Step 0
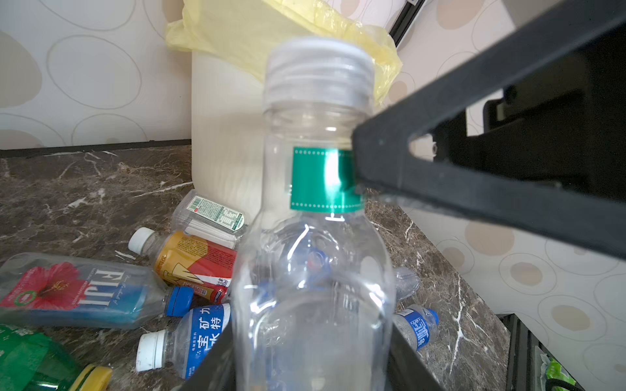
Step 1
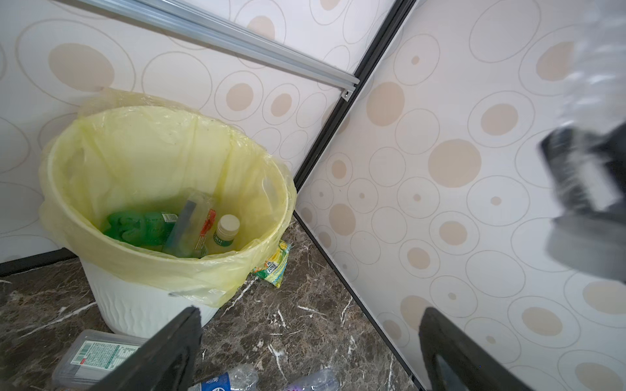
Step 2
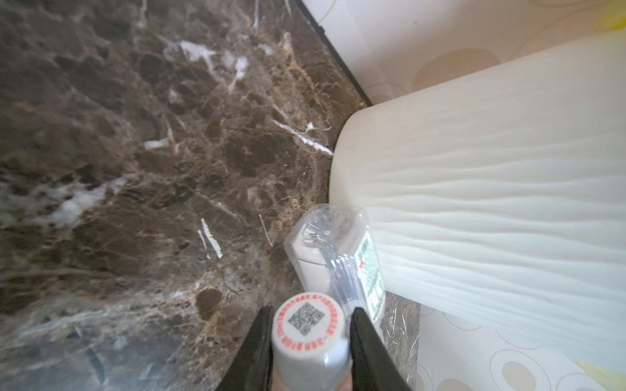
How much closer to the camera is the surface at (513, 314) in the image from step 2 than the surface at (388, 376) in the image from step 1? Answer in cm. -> 39.8 cm.
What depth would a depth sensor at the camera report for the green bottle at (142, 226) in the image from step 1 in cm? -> 37.2 cm.
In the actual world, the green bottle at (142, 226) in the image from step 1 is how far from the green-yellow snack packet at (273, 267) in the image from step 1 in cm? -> 29.3 cm.
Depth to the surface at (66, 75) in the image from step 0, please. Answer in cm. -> 31.0 cm.
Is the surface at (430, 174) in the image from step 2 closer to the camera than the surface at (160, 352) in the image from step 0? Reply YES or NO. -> YES.
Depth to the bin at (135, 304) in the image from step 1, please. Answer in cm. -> 26.2 cm.
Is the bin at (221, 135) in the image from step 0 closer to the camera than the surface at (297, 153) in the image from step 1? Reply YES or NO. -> YES.
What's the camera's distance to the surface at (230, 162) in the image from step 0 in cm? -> 29.5 cm.
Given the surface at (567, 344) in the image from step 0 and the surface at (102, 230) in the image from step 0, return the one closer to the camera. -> The surface at (102, 230) in the image from step 0.
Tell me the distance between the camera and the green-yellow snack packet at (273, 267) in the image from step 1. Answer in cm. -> 55.9 cm.
